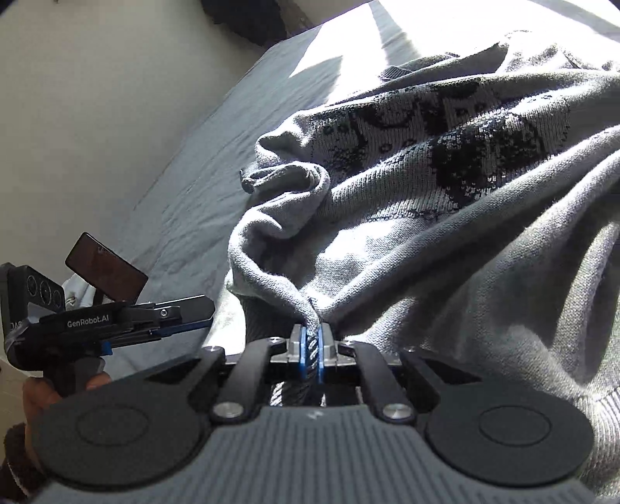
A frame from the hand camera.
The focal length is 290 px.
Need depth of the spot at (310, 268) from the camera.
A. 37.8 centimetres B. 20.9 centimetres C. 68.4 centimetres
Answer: B. 20.9 centimetres
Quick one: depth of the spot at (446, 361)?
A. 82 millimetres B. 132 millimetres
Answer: A. 82 millimetres
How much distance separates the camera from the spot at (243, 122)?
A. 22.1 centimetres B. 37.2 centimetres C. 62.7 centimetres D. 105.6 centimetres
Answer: C. 62.7 centimetres
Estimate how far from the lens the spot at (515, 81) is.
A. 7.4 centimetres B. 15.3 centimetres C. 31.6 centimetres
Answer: B. 15.3 centimetres
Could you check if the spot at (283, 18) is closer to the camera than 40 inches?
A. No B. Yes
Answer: A. No
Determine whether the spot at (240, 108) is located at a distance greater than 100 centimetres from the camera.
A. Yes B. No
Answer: B. No
